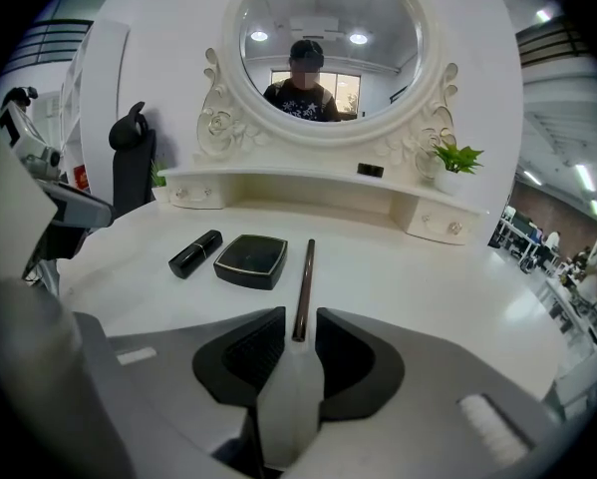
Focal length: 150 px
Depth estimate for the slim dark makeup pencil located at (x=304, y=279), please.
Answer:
Approximately 5.8 in
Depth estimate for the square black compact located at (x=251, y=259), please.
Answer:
Approximately 5.7 in
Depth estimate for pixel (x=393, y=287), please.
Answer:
Approximately 5.8 in
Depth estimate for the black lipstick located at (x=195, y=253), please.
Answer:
Approximately 5.9 in
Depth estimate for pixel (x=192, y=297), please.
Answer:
Approximately 4.9 in
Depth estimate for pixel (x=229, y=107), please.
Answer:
Approximately 10.8 in
